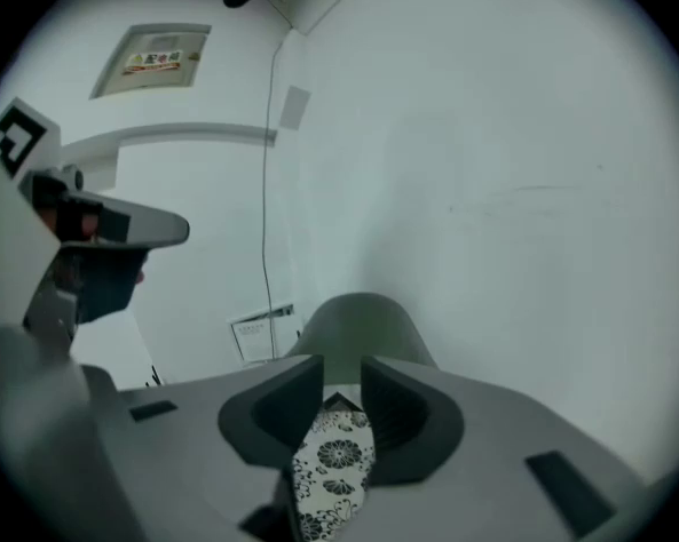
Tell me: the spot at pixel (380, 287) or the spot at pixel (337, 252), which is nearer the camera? the spot at pixel (380, 287)
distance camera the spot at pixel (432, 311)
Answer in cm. 41.4 centimeters
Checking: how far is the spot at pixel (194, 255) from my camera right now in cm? 53.0 centimeters
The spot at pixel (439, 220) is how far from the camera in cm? 36.0 centimeters
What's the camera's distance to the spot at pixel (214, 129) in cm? 49.4 centimeters
